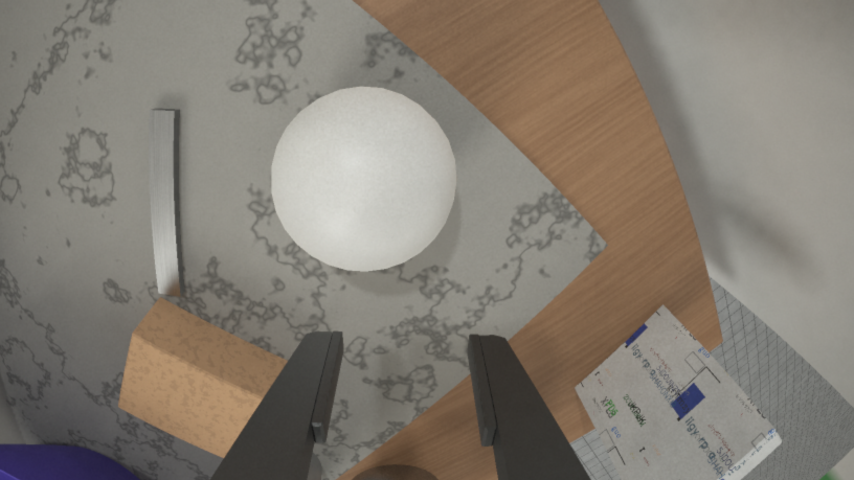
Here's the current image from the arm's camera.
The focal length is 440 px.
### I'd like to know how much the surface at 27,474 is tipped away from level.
59°

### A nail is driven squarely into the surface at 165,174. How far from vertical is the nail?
0°

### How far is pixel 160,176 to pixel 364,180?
0.097 m

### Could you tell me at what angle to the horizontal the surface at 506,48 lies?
0°

